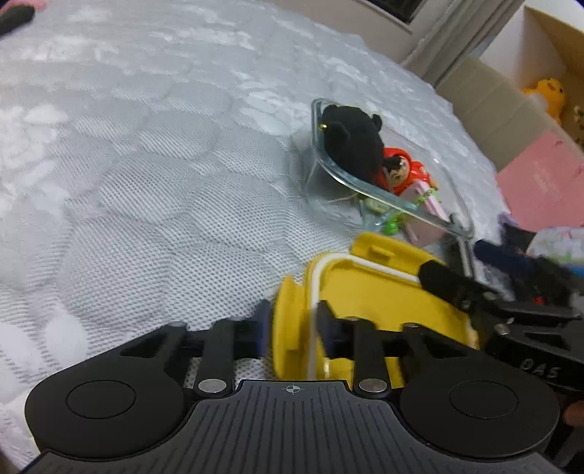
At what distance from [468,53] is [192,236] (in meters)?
2.359

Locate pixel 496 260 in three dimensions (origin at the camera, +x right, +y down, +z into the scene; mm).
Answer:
(159, 16, 169)

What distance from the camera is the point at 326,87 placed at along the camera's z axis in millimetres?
414

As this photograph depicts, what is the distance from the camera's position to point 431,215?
21.2 centimetres

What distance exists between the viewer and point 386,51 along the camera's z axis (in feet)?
5.392

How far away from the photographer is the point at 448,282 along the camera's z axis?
0.436 feet

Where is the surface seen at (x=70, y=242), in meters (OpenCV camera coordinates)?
(-0.137, 0.001, 0.128)

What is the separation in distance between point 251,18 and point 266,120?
574 millimetres

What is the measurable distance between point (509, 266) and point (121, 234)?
27.6 centimetres

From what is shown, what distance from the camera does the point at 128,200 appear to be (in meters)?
0.161

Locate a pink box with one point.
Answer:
(540, 182)

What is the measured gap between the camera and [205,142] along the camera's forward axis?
0.224 metres

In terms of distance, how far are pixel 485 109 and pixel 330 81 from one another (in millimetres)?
888

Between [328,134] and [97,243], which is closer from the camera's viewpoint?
[97,243]

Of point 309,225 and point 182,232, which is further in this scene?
point 309,225

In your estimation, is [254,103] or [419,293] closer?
[419,293]

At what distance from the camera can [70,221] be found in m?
0.134

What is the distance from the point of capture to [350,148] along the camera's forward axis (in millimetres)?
214

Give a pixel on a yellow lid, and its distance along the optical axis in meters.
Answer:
(383, 298), 0.207 meters
